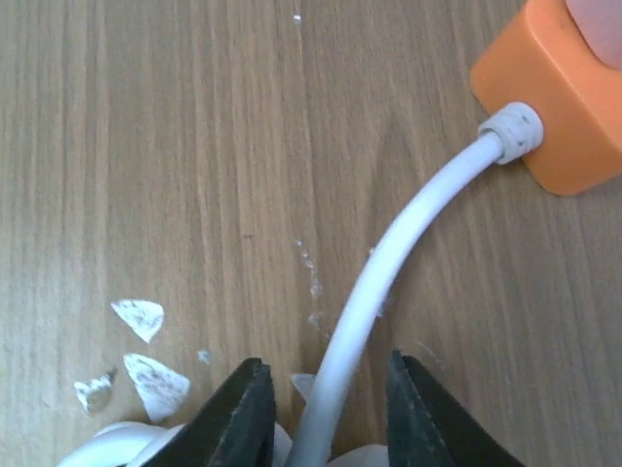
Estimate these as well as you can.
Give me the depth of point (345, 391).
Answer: 0.090 m
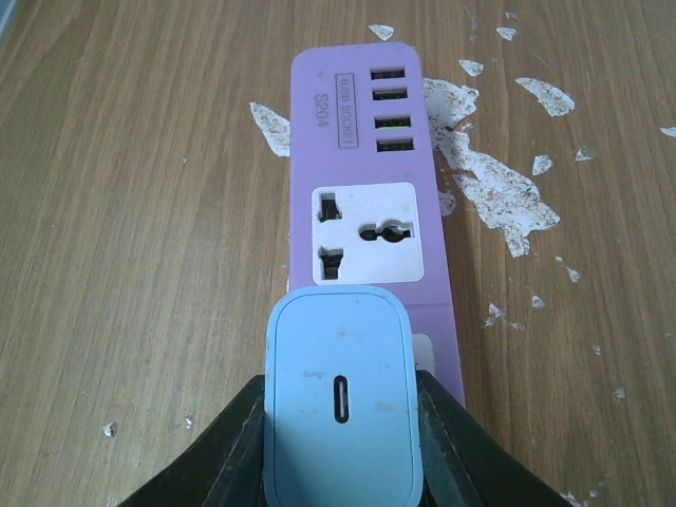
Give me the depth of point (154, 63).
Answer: 0.199 m
